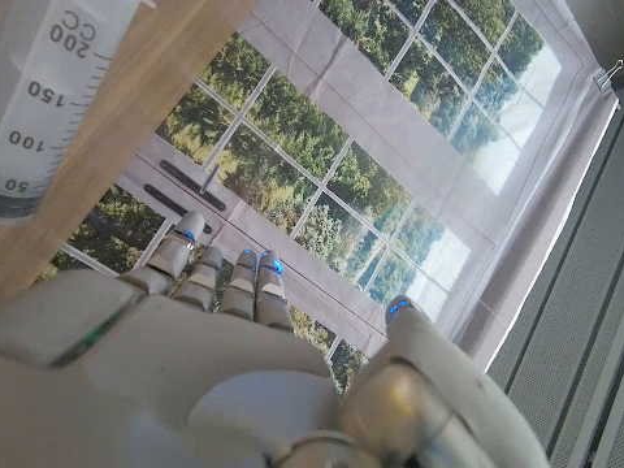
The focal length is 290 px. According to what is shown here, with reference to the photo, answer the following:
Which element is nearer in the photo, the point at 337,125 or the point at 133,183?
the point at 133,183

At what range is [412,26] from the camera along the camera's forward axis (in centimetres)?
66.3

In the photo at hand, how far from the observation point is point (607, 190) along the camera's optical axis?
147.5 cm

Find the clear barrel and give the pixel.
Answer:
(46, 96)

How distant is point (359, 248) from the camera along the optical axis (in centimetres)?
61.7

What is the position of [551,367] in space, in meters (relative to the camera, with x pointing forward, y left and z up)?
(1.213, -0.943, -0.490)

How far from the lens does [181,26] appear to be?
0.331 metres

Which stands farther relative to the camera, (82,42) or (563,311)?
(563,311)

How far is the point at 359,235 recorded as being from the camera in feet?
2.023

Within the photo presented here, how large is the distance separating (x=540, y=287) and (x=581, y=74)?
913 mm

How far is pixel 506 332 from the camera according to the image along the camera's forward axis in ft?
2.428

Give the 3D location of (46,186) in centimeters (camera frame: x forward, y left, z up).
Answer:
(18.4, 18.0, 3.0)

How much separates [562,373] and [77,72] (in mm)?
1599

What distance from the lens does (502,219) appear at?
0.757m

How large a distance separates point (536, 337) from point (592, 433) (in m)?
0.356

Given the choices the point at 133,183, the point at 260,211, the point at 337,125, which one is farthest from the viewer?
the point at 337,125

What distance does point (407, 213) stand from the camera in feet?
2.163

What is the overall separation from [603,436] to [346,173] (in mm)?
1199
